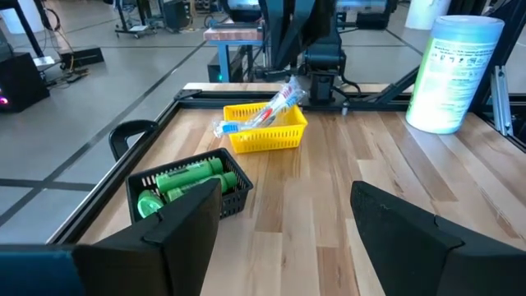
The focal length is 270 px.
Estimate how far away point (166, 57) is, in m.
4.27
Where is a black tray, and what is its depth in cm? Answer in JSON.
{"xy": [141, 180], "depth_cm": 39.0}
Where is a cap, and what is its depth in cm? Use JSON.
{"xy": [150, 202], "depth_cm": 31.7}
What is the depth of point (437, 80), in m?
0.51
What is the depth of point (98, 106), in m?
2.81
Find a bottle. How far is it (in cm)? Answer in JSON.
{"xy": [196, 172], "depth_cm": 39.1}
